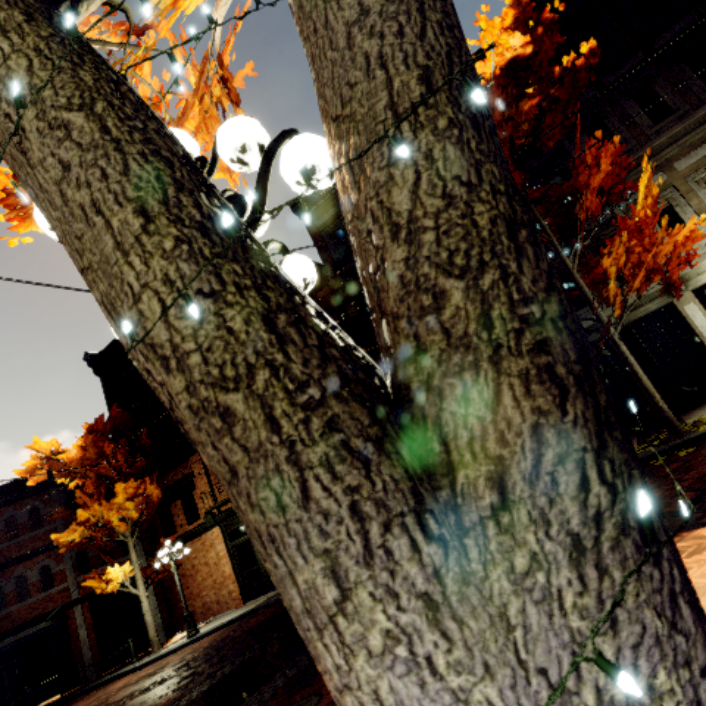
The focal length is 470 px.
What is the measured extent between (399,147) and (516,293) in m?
0.31

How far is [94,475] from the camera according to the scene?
21077 millimetres

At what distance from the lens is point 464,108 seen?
2.70 ft

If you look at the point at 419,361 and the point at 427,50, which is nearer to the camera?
the point at 419,361

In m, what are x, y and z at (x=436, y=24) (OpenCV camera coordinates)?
(0.16, -0.64, 0.87)

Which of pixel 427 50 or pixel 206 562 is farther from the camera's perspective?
pixel 206 562

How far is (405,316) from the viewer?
0.79m

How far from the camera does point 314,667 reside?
24.6 ft

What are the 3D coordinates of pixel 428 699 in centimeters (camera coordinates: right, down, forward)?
(9, 40, 58)

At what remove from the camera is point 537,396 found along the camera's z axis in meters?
0.65

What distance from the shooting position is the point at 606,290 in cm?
1006

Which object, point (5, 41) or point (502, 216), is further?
point (5, 41)

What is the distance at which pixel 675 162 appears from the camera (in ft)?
44.6

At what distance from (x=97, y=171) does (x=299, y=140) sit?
1091mm

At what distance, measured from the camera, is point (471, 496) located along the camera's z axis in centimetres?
65

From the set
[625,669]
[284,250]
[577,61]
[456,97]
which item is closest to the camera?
[625,669]

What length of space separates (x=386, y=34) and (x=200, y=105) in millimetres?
3579

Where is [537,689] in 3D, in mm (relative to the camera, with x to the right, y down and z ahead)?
(214, 386, 567)

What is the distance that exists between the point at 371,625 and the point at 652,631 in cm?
33

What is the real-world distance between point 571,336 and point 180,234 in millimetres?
684

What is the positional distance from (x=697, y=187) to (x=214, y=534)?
22934 millimetres

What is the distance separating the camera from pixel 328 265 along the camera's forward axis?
2030 cm

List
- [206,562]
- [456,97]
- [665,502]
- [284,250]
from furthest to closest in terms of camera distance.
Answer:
[206,562] > [665,502] > [284,250] > [456,97]
